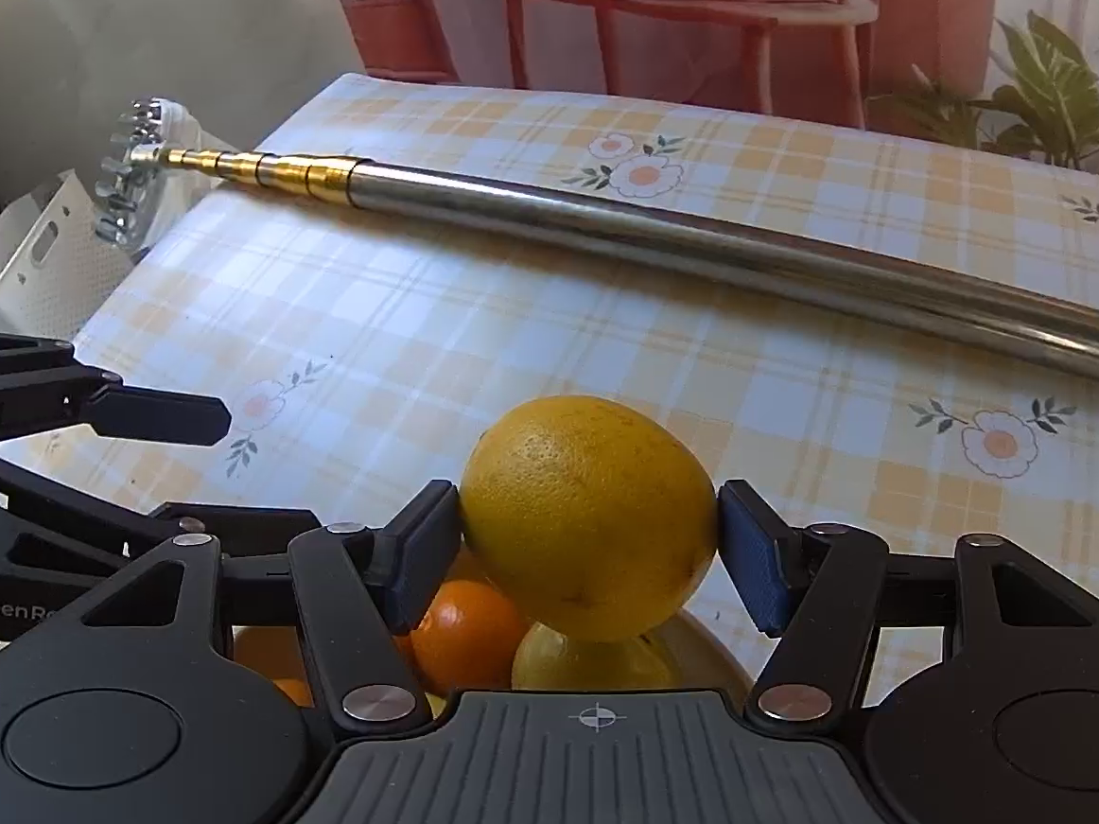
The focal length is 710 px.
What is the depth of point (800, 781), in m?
0.046
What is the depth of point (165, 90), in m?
1.086
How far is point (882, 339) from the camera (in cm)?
27.6
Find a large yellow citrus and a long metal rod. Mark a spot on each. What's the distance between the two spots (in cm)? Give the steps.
Large yellow citrus: pixel (586, 507), depth ≈ 12.2 cm
Long metal rod: pixel (1065, 337), depth ≈ 23.0 cm
Gap in the image plane ≈ 18.7 cm
Depth gap = 23.0 - 12.2 = 10.8 cm
Straight-line distance = √(gap in the image plane² + depth gap²) = √(18.7² + 10.8²) = 21.6 cm
